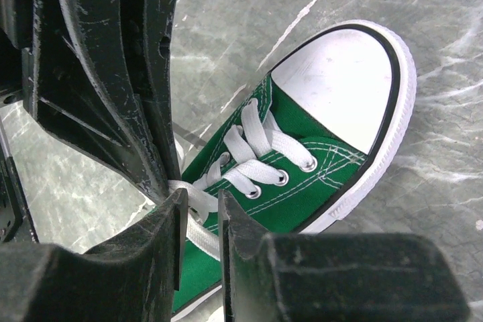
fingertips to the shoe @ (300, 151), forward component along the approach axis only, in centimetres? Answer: 1.9 cm or so.
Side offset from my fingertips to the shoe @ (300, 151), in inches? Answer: Something like 2.0 in to the right.
